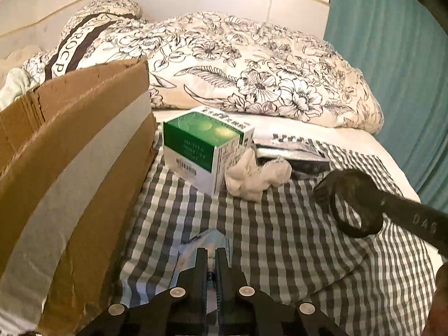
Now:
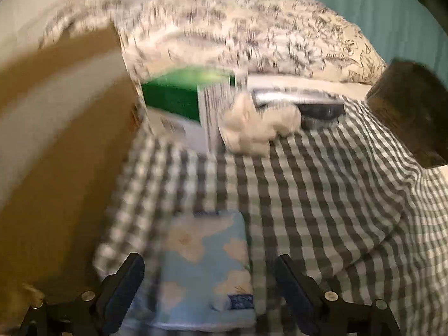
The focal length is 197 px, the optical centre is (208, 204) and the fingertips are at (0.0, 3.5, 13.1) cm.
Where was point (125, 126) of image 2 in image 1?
[145, 158]
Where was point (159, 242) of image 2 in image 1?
[168, 263]
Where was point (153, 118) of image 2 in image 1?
[169, 155]
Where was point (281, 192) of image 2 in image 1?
[266, 233]
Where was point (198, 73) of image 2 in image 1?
[214, 125]
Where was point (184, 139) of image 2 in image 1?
[193, 179]
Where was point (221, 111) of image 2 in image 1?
[229, 162]
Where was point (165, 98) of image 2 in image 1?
[184, 143]
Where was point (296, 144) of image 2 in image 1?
[285, 192]
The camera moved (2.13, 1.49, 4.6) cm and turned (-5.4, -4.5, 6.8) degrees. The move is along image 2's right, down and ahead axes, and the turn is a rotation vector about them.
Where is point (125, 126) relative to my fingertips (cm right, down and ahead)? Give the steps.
In image 1: (145, 158)
Lens distortion: too large to triangulate
Depth ~ 17.8 cm
Right of the camera ~ -8.5 cm
Down from the camera ~ -8.0 cm
Offset = (right, down, depth) - fingertips = (-8.5, -8.0, 17.8) - (0.0, 3.5, 13.1) = (-8.5, -11.5, 4.7) cm
Is that point where the fingertips would close? no
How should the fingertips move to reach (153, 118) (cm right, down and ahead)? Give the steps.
In image 1: (169, 155)
Lens distortion: too large to triangulate
Depth ~ 20.4 cm
Right of the camera ~ -6.2 cm
Down from the camera ~ -9.7 cm
Offset = (right, down, depth) - fingertips = (-6.2, -9.7, 20.4) - (0.0, 3.5, 13.1) = (-6.2, -13.2, 7.3) cm
Is that point where the fingertips would close? no
